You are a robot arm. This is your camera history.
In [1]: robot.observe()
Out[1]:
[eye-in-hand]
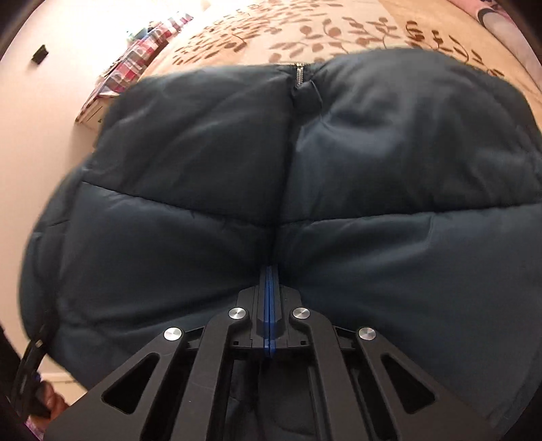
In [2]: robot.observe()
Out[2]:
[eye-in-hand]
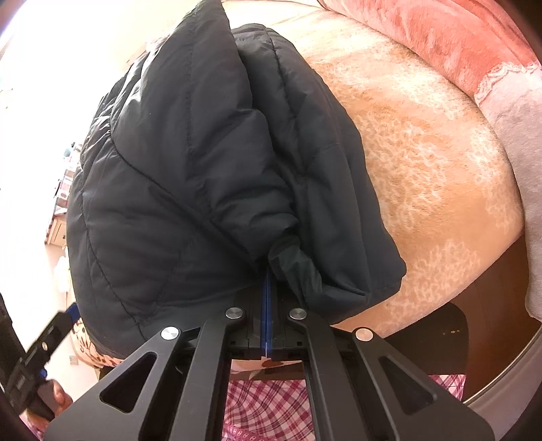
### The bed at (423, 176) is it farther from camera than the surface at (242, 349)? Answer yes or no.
yes

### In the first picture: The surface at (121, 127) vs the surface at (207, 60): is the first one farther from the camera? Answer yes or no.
no

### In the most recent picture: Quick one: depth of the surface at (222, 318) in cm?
7.4 centimeters

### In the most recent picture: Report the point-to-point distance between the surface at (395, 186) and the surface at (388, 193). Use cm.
1.3 centimeters

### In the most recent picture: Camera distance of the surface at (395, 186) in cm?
21.1 centimeters

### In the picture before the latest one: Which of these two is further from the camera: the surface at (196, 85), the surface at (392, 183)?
the surface at (196, 85)

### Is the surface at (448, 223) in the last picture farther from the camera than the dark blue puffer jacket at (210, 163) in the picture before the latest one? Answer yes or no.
yes

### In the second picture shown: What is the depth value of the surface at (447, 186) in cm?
17.6 centimeters

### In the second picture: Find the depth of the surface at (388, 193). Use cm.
21.3 centimeters

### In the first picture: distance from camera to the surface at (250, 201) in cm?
10.7 centimeters

